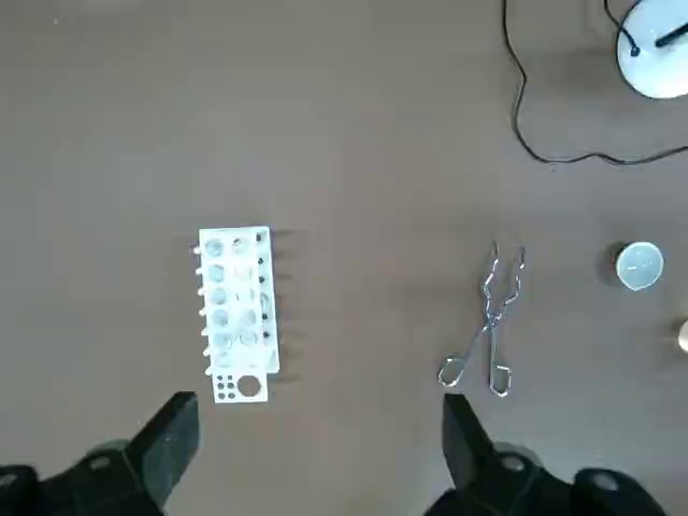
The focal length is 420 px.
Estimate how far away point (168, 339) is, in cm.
63.0
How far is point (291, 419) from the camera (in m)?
0.65
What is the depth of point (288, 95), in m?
0.57
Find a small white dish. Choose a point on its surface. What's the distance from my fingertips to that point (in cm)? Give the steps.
Where the fingertips would meet: at (323, 399), depth ≈ 15.6 cm
Small white dish: at (641, 260), depth ≈ 58.5 cm
Ahead = object depth - fingertip depth = 58.5 - 15.6 = 42.9 cm
Right of the fingertips ≈ 42.6 cm
Down from the fingertips ≈ -5.5 cm
Total distance = √(ahead² + right² + down²) = √(42.9² + 42.6² + (-5.5)²) = 60.7 cm
